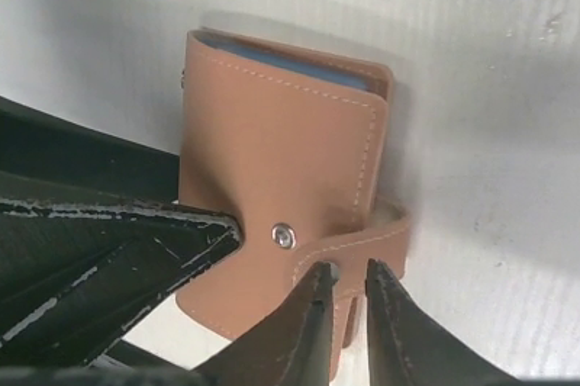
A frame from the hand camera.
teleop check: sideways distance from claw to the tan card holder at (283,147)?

2.0 centimetres left.

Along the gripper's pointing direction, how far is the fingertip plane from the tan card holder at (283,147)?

4.1 centimetres.

